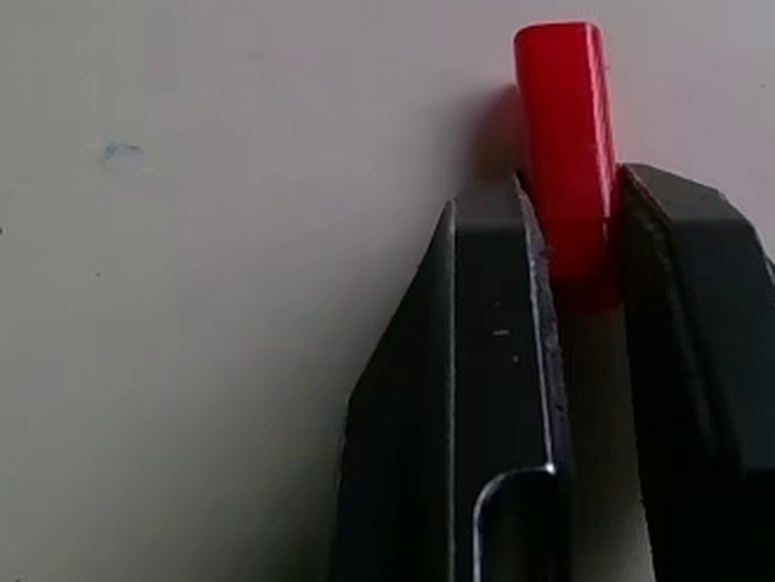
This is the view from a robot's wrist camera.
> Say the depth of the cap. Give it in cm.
10 centimetres
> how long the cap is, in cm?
3 centimetres
